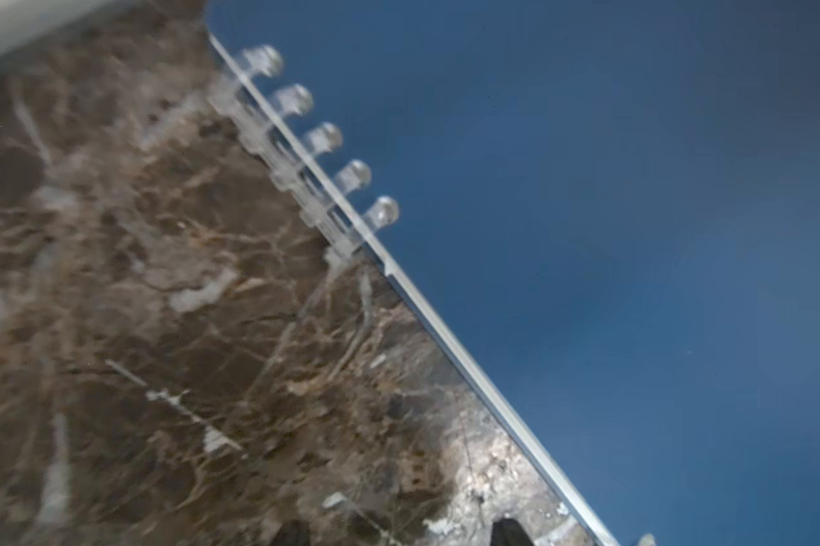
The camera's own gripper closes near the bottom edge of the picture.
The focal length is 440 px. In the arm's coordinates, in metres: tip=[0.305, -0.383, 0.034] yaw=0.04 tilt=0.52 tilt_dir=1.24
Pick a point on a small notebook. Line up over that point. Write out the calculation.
Small notebook: pixel (696, 250)
Going straight down, the gripper lands at: (386, 513)
Offset right in the image: about 0.082 m
Offset up in the image: about 0.063 m
Image right, in the arm's axes = (cos(yaw), sin(yaw)) = (cos(0.04), sin(0.04)) = (0.999, 0.040)
Image up, in the arm's axes = (-sin(yaw), cos(yaw)) = (-0.040, 0.999)
Move = offset right * image right + offset up * image up = 0.082 * (0.999, 0.040) + 0.063 * (-0.040, 0.999) = (0.079, 0.066) m
Goal = tip + move = (0.305, -0.383) + (0.079, 0.066) = (0.384, -0.317) m
Distance to move = sqrt(0.079^2 + 0.066^2) = 0.103 m
Lined up before moving (within 0.02 m)? 0.103 >= 0.02, so no
